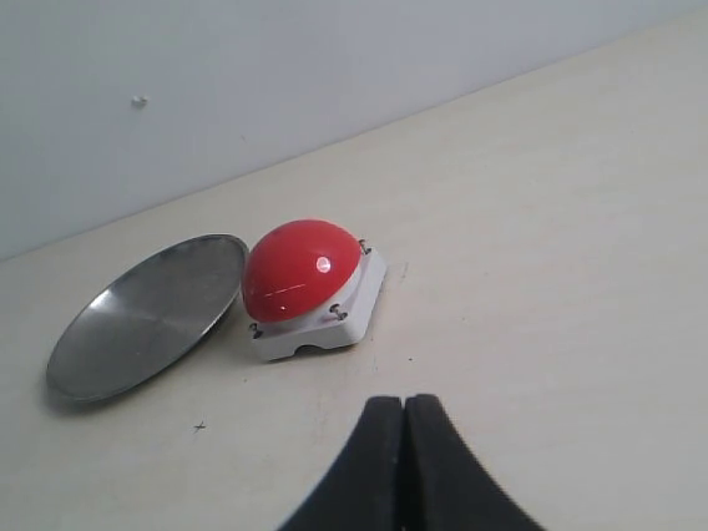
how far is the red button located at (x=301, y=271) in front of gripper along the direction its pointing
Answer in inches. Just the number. 11.1
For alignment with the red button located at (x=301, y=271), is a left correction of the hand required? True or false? true
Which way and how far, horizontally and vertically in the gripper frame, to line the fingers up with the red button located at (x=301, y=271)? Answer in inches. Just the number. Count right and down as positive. -2.4, 2.7
